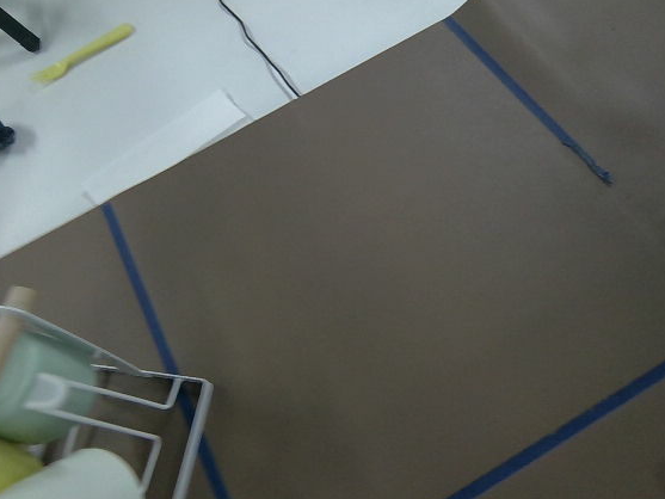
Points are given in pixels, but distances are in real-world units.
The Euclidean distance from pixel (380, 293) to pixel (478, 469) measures 158 millimeters.
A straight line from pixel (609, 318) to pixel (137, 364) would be 392 millimeters long.
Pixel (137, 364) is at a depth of 480 millimeters.
